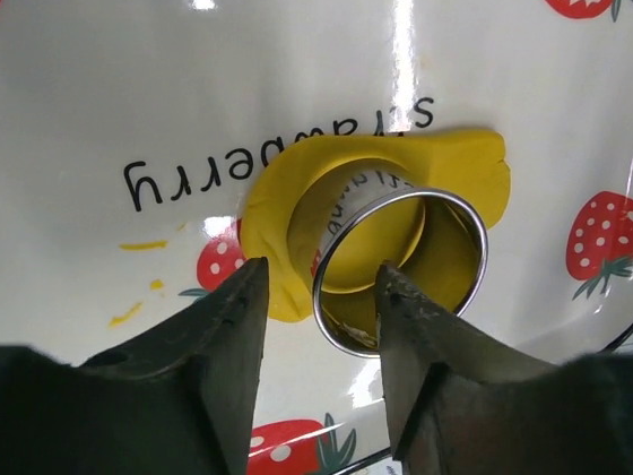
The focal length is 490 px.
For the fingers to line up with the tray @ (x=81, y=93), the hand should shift 7 cm left.
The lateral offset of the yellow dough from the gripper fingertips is 5 cm right.
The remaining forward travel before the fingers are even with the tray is 3 cm.
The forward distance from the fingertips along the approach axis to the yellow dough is 5 cm.
